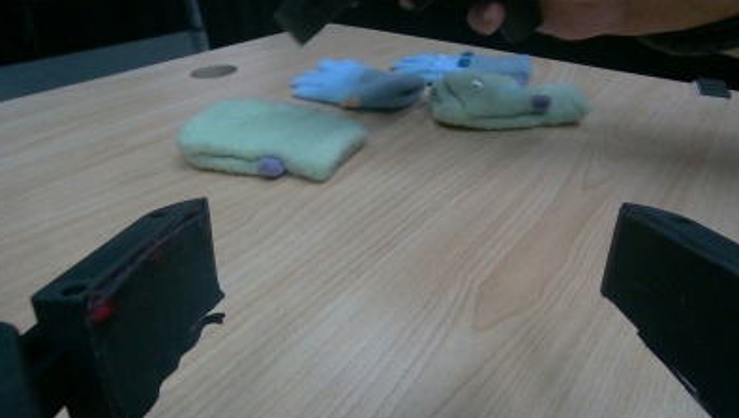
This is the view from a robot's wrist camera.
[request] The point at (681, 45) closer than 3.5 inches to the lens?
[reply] nope
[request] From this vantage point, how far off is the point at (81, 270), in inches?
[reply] around 2.4 inches
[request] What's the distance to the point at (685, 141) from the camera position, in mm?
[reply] around 280 millimeters
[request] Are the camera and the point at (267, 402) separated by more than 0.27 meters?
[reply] nope
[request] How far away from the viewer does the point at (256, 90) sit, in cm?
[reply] around 38.6 centimeters
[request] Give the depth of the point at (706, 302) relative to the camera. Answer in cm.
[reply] around 6.8 centimeters
